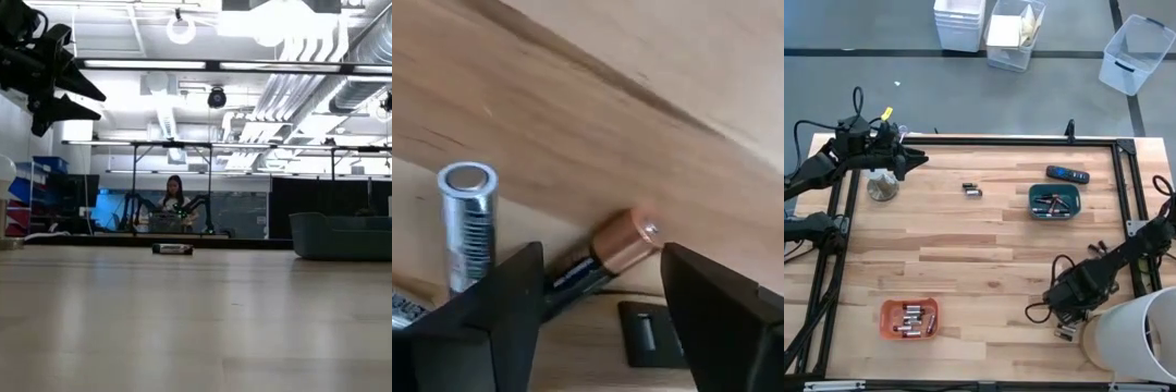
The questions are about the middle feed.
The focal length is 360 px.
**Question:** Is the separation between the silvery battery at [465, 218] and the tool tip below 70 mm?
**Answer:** Yes.

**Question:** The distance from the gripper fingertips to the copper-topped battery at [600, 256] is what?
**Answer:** Looks like 0.5 cm.

